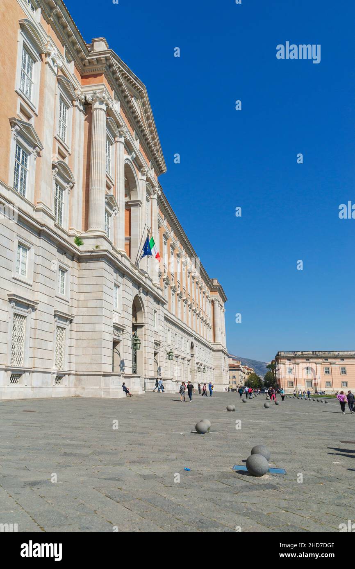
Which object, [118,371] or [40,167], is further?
[118,371]

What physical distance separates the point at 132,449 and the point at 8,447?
2.34 meters

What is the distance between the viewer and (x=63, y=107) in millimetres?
27469

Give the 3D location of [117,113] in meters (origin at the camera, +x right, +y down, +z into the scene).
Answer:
(-4.50, -12.75, 32.34)

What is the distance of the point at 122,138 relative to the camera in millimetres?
33812

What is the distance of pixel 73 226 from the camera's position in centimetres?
2725

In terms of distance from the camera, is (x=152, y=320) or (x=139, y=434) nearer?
(x=139, y=434)

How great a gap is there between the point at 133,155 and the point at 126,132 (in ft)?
9.55

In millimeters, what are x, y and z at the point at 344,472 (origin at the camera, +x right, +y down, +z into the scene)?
(2876, 3235, 7457)

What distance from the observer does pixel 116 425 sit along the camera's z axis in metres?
12.3

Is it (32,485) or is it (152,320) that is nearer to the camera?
(32,485)

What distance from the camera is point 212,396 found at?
48.7 m

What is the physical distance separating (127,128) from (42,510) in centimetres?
3406

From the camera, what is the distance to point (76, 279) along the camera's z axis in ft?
88.1

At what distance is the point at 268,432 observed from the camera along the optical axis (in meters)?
13.0

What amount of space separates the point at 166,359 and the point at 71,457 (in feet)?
137

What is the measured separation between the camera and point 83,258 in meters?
27.1

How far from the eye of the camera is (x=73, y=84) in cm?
2855

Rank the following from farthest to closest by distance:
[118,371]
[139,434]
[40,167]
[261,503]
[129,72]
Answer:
[129,72]
[118,371]
[40,167]
[139,434]
[261,503]

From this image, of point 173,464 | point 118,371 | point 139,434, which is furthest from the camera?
point 118,371

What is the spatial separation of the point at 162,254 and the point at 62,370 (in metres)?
29.6

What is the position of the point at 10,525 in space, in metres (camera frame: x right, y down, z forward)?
(-1.64, 2.38, 4.27)
